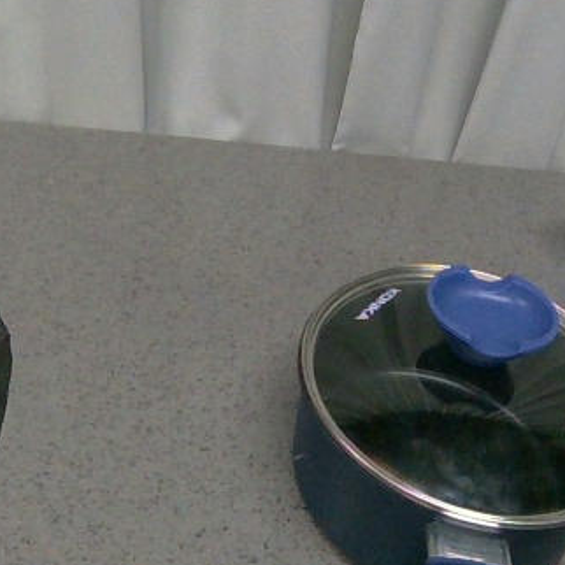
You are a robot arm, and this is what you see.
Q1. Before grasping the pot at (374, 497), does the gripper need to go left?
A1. No

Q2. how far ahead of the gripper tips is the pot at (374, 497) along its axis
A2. Around 12.9 cm forward.

